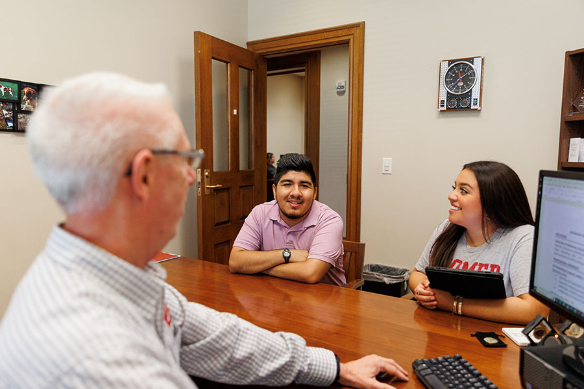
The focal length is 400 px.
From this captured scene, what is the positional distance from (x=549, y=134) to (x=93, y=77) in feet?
9.70

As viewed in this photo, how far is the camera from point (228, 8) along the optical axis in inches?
147

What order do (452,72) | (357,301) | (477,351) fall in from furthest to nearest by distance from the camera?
(452,72)
(357,301)
(477,351)

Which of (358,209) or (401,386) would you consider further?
(358,209)

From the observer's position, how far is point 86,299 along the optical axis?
1.78ft

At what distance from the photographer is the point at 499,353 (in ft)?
3.52

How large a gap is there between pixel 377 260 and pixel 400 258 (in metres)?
0.21

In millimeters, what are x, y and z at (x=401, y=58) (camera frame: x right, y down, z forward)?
(884, -1092, 3176)

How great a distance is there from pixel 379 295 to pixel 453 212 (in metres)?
0.48

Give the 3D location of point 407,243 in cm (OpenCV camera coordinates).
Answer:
(97, 41, 329)

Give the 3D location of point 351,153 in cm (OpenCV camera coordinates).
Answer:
(52, -36, 346)

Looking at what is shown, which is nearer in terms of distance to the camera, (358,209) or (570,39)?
(570,39)

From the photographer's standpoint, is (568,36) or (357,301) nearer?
(357,301)

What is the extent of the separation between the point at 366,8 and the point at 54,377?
11.3 ft

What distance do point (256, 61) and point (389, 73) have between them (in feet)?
4.32

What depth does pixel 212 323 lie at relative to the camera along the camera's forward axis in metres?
0.91

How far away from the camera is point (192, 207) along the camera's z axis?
11.5ft

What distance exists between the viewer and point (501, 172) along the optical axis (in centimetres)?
159

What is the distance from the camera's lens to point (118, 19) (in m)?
2.84

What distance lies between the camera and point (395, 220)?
3.33 meters

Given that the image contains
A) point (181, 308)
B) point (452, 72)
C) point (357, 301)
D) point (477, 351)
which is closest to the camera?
point (181, 308)

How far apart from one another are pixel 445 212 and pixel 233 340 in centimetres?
257

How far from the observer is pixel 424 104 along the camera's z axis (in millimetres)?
3127
